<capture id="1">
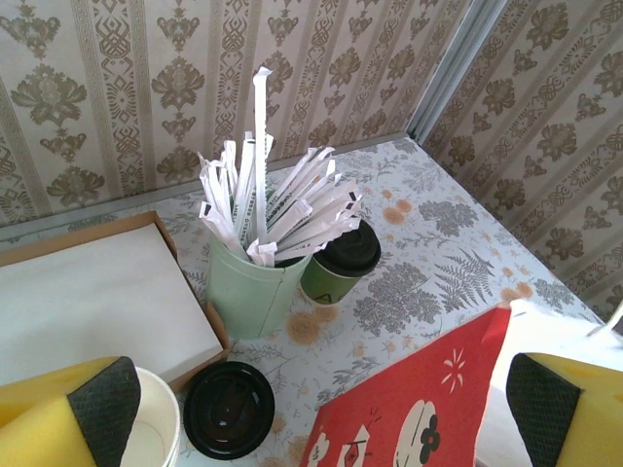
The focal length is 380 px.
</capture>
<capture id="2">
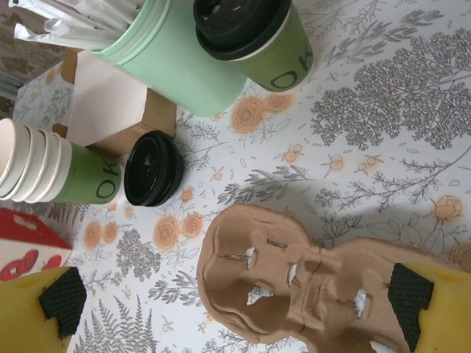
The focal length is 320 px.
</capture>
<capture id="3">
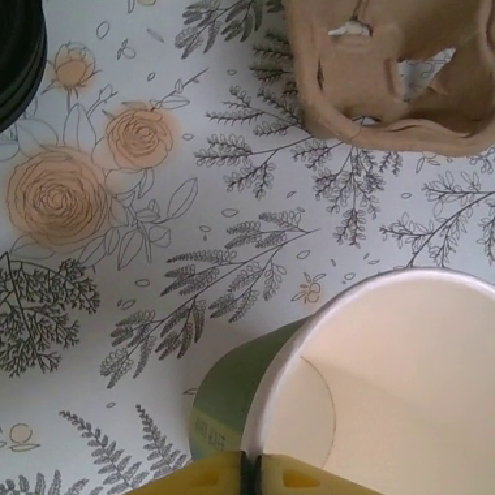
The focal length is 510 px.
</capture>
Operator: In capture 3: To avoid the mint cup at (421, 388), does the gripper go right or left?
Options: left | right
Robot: left
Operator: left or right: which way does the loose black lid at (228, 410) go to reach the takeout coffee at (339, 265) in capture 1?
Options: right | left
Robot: right
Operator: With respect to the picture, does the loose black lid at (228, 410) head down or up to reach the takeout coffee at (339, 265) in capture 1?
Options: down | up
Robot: up
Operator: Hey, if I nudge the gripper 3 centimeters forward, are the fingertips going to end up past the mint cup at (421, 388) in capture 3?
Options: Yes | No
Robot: No
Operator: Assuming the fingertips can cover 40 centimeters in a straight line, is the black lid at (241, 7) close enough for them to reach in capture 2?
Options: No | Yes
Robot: Yes
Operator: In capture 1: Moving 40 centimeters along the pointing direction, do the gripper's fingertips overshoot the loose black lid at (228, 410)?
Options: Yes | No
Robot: Yes
